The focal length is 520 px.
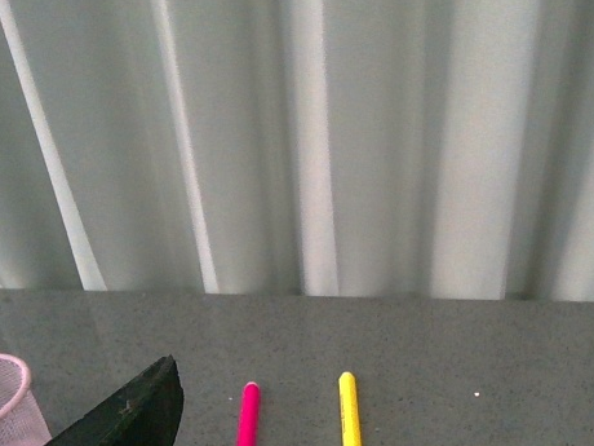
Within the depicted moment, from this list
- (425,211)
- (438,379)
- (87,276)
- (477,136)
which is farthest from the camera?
(87,276)

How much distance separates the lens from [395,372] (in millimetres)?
510

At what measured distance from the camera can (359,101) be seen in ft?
1.785

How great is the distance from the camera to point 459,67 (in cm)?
51.5

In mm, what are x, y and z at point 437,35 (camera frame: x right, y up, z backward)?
(141, 188, -519)

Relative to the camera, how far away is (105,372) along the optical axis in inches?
21.46

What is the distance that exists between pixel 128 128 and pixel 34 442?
362 millimetres

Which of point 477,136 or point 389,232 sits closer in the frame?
point 477,136

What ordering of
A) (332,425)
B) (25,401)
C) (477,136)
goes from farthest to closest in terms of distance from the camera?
(477,136) > (332,425) > (25,401)

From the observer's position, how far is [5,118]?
638 millimetres

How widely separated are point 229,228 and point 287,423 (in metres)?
0.259

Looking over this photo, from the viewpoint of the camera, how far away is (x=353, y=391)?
0.474 m

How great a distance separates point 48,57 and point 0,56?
81 millimetres

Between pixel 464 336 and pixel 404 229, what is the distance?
15.3 cm

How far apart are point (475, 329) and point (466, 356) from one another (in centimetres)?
5.3

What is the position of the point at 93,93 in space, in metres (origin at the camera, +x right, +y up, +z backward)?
(-0.221, 0.140, -0.592)

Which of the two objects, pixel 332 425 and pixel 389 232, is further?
pixel 389 232

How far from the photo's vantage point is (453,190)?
57.5 centimetres

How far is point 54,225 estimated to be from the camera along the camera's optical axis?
0.711 m

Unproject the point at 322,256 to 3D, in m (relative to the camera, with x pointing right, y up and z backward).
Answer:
(0.032, -0.042, -0.633)

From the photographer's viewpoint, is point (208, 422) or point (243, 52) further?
point (243, 52)

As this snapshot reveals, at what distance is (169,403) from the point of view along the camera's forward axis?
0.312ft

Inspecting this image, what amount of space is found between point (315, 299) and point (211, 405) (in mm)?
205
